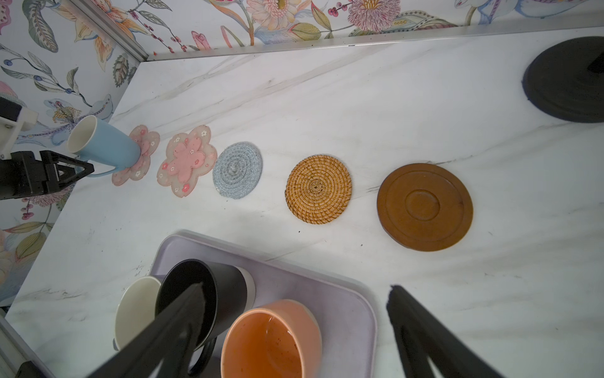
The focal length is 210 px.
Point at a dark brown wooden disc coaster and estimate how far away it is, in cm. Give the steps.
Location: (425, 207)
Opposite edges: (425, 163), (425, 251)
Size in pixels = 251 - 163 = 88 px
Physical size: about 10.8 cm
Depth = focal length * physical size / size in pixels = 210 * 10.8 / 88 = 25.8 cm
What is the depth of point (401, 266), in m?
0.27
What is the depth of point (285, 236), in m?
0.33
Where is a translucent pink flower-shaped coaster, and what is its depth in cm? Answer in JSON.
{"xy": [144, 153], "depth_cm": 51.5}
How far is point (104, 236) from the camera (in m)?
0.47
